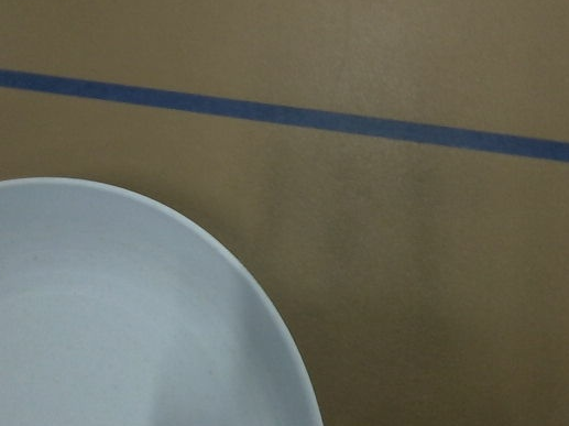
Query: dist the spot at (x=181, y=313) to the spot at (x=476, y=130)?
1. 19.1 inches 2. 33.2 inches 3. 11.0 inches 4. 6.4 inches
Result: 4
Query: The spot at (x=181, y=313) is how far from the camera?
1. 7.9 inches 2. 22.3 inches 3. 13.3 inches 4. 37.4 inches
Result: 1
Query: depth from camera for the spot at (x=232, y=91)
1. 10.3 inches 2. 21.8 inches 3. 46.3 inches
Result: 1
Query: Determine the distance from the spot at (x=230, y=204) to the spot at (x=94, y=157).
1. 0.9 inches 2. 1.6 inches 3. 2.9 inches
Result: 3
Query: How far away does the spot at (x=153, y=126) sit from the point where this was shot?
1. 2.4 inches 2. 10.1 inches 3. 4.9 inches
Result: 2
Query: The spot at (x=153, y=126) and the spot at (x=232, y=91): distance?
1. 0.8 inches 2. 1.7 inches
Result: 2
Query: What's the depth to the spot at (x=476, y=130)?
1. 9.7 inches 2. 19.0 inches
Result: 1
